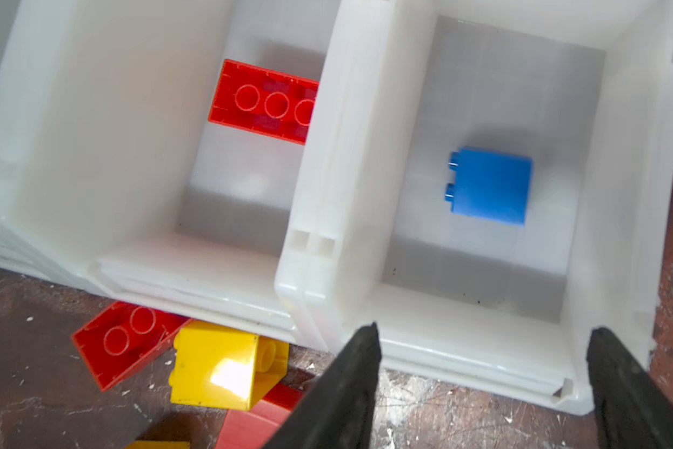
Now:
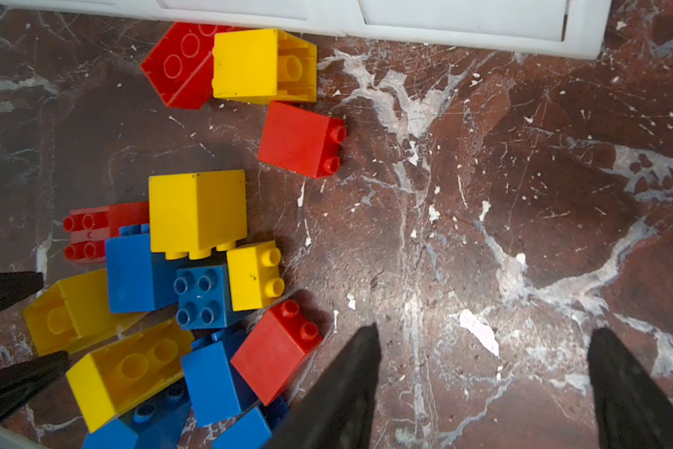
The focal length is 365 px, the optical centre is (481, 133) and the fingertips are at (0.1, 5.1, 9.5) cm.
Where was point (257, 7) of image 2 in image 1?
[237, 316]
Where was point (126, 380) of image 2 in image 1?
out of view
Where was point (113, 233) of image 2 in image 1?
out of view
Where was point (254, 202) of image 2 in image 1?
out of view
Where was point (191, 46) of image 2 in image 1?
[144, 320]
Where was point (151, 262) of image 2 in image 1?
out of view
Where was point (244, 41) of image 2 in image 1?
[216, 346]
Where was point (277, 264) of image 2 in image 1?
out of view
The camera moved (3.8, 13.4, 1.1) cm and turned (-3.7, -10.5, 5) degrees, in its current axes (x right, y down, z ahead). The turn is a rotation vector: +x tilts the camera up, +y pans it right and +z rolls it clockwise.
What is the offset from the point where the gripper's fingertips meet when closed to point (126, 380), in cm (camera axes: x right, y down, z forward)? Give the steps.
Match in image 1: out of view, so can't triangulate
Depth by eye ≈ 18.9 cm
Right of the camera ≈ -18.5 cm
Down from the camera ≈ 11.9 cm
From the fingertips = (right, down, depth) - fingertips = (-18.5, 11.9, 18.9) - (0.1, 5.1, 9.5) = (-18.6, 6.8, 9.4) cm
Between the fingers? no
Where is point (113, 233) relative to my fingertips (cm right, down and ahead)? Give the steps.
Match in image 1: out of view, so can't triangulate
Depth by eye ≈ 22.0 cm
Right of the camera ≈ -22.2 cm
Down from the camera ≈ 5.6 cm
From the fingertips = (right, down, depth) - fingertips = (-22.2, 5.6, 22.0) - (0.1, 5.1, 9.5) = (-22.3, 0.5, 12.5) cm
Between the fingers? no
